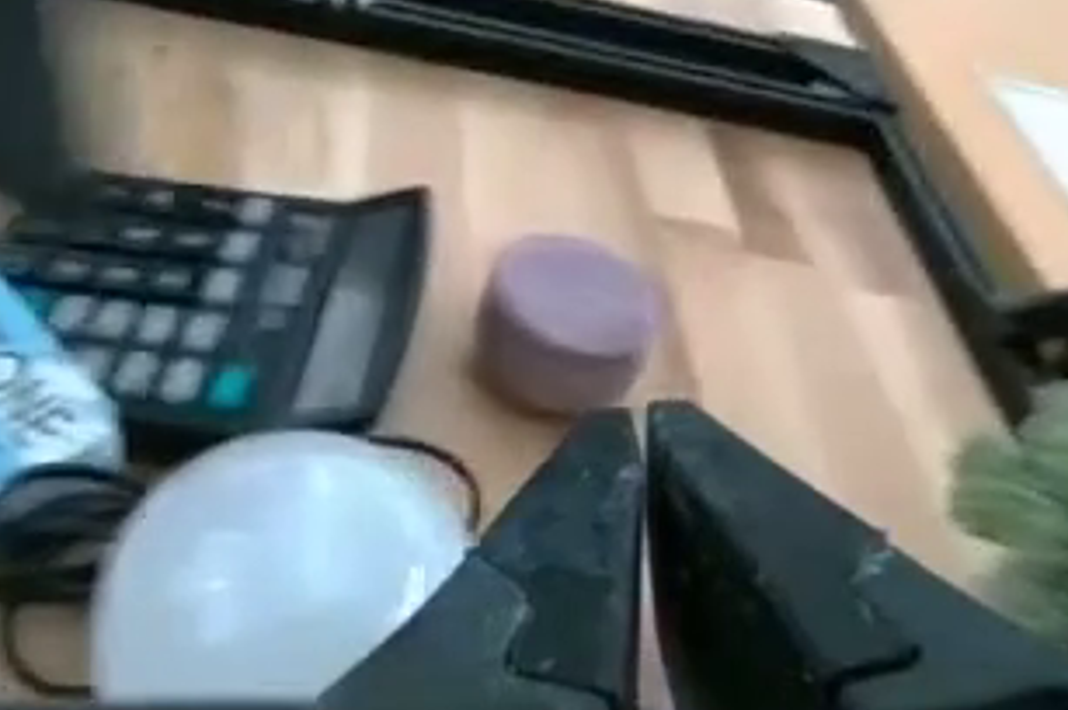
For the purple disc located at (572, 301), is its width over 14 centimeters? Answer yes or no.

No.

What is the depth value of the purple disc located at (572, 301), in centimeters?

Estimated at 39.0 centimeters.

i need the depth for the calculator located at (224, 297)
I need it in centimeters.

It's 36.1 centimeters away.

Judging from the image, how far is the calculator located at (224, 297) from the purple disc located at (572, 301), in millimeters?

It's about 116 millimeters.

